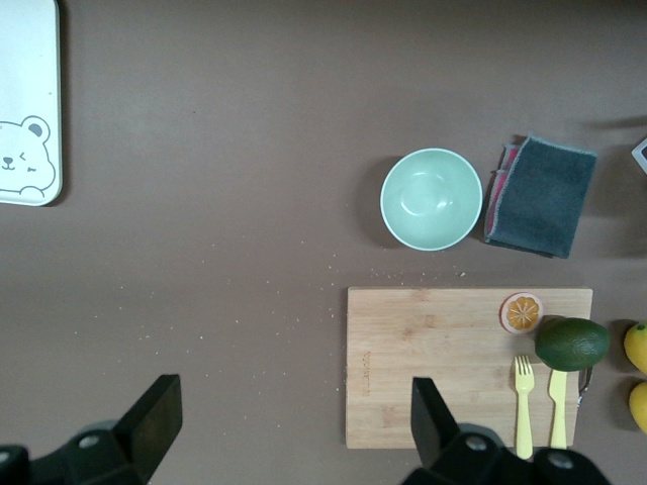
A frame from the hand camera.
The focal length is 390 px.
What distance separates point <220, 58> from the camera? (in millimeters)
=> Point <220, 58> is at a depth of 476 millimeters.
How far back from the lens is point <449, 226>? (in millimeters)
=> The camera is separated from point <449, 226> by 480 millimeters.
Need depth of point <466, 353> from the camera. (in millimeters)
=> By my estimate, point <466, 353> is 531 millimeters from the camera.
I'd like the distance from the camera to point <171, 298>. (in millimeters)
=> The distance between the lens and point <171, 298> is 529 millimeters.
